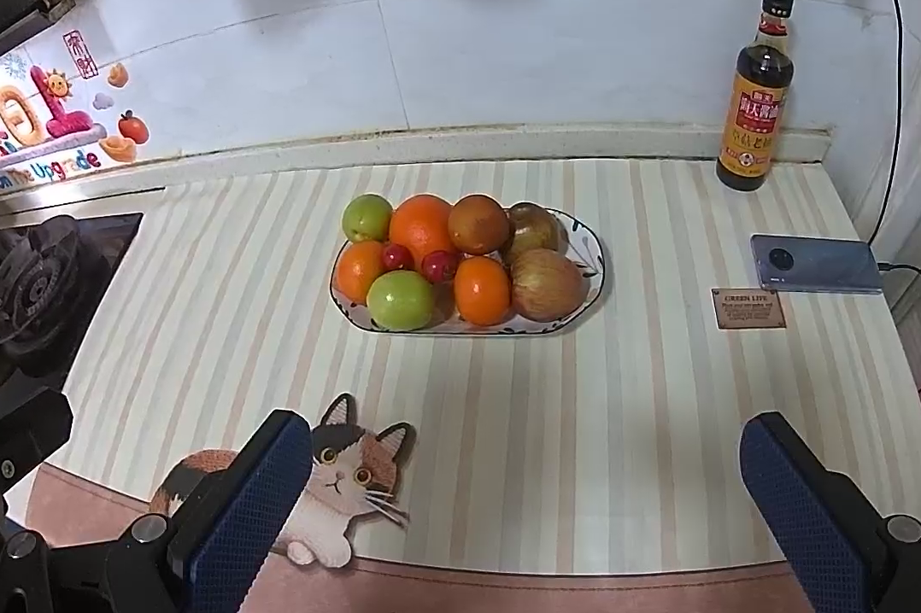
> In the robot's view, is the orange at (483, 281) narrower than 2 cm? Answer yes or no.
no
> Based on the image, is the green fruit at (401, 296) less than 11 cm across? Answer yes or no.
yes
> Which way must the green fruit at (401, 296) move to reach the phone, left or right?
right
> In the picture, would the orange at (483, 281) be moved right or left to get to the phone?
right
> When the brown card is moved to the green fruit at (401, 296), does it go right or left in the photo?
left
